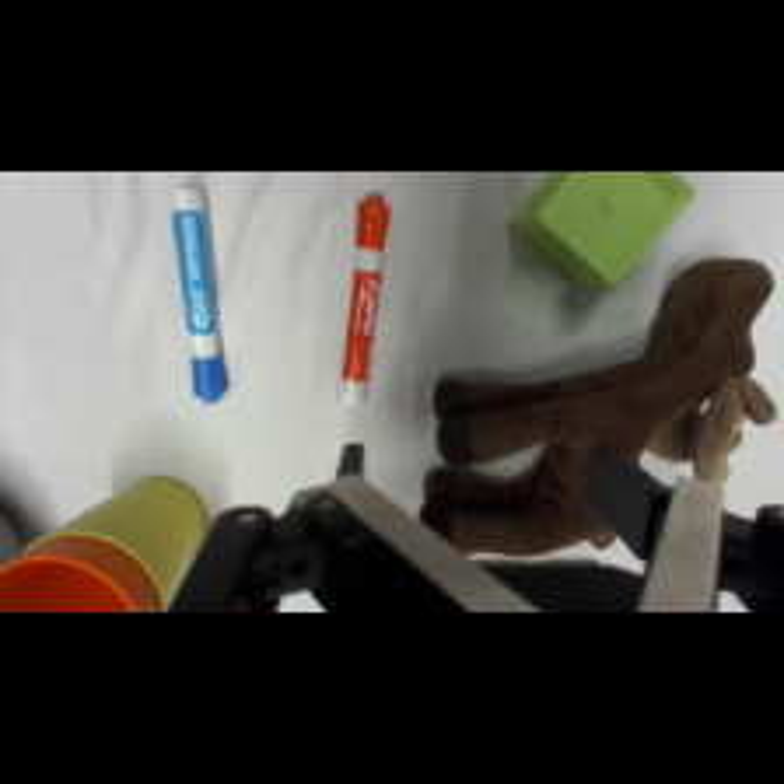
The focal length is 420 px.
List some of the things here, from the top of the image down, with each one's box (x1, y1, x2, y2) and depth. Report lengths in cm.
- green block: [511, 172, 696, 287]; 19.8 cm
- blue marker: [172, 189, 228, 402]; 23.0 cm
- red marker: [343, 196, 392, 406]; 23.1 cm
- brown plush toy: [420, 259, 777, 556]; 22.6 cm
- yellow cup: [28, 480, 206, 609]; 24.2 cm
- orange cup: [0, 539, 161, 612]; 22.3 cm

